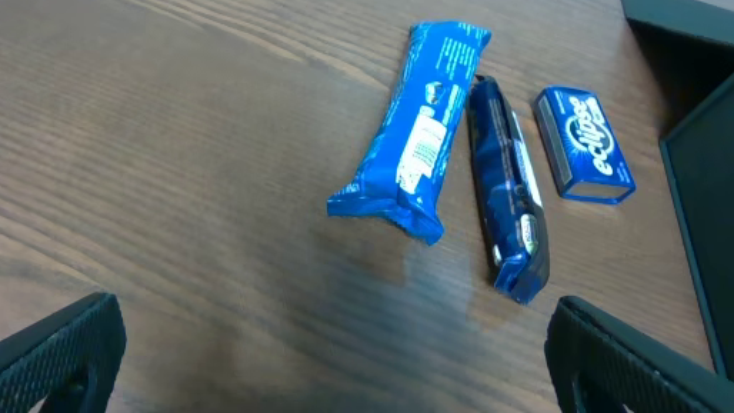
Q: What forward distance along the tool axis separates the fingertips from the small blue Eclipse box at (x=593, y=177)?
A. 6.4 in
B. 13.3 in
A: A
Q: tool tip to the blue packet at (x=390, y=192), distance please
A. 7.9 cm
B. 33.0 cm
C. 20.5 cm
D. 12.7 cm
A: D
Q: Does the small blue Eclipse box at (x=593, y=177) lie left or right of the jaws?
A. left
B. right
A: B
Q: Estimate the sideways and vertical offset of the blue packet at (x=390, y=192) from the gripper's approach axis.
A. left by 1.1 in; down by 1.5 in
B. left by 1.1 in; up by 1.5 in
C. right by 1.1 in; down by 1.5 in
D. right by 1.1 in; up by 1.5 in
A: C
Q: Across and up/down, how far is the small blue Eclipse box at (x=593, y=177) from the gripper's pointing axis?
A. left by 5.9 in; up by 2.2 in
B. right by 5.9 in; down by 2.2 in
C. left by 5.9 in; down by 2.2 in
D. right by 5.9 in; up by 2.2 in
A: B
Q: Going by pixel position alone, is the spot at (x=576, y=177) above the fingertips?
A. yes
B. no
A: A
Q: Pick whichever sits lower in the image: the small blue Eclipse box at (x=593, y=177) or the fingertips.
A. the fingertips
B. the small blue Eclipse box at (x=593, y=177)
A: A
